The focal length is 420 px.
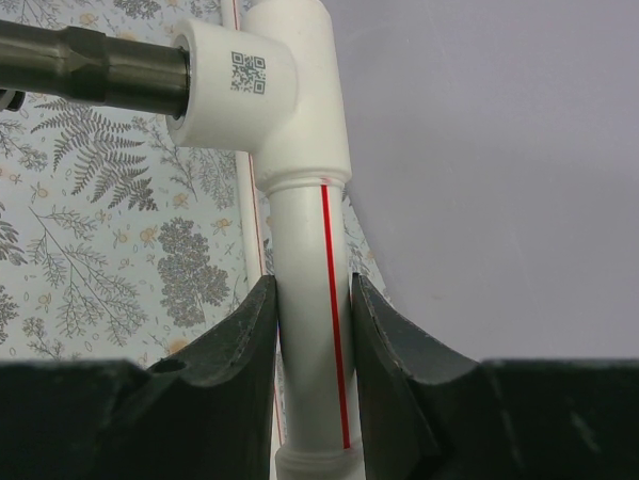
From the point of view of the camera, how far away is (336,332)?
0.130 m

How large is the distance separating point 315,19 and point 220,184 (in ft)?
1.409

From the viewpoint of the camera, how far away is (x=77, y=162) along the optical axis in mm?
444

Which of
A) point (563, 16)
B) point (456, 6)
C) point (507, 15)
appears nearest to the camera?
point (563, 16)

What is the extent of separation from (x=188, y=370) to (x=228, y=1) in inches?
25.61

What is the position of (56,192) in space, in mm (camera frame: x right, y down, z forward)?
(-272, -49, 428)

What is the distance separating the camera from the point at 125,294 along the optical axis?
0.456 meters

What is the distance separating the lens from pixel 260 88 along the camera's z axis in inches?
4.80

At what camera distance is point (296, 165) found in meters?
0.128

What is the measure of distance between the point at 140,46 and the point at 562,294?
56.7 cm

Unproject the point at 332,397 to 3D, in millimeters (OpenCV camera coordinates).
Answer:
(4, 48, 128)

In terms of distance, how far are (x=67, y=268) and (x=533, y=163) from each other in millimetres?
529

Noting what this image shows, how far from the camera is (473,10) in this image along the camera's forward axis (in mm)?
464

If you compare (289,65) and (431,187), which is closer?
(289,65)

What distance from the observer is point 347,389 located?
12.9cm

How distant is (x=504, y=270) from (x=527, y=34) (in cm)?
29.6

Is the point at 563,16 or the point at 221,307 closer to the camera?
the point at 563,16

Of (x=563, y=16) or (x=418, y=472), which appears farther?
(x=563, y=16)

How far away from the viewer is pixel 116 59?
11.0 centimetres

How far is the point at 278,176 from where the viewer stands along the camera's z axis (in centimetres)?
13.0

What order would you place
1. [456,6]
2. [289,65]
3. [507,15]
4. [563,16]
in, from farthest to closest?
1. [456,6]
2. [507,15]
3. [563,16]
4. [289,65]

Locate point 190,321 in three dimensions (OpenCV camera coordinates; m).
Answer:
(-0.153, 0.097, 0.497)

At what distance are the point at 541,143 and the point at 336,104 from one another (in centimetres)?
42.3
